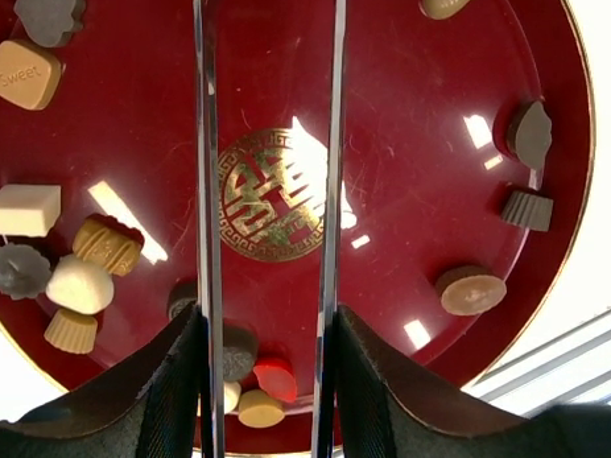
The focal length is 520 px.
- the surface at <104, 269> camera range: 25.4 centimeters.
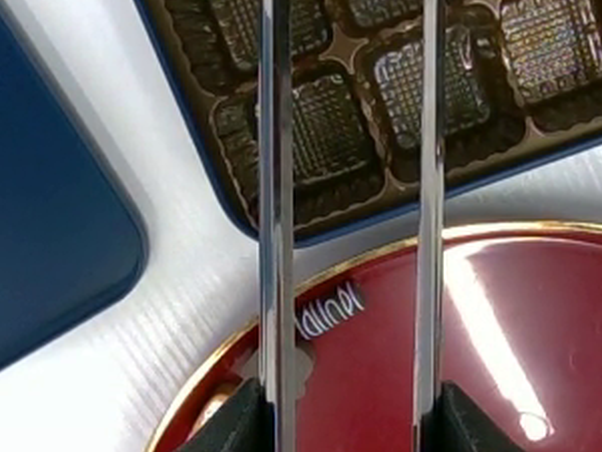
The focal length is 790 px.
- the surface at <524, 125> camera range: 23.4 centimeters.
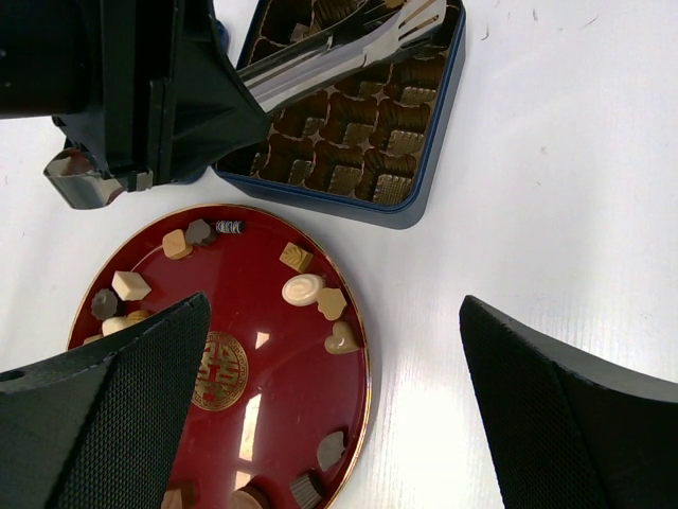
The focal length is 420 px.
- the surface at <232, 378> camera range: 37.0 centimeters.
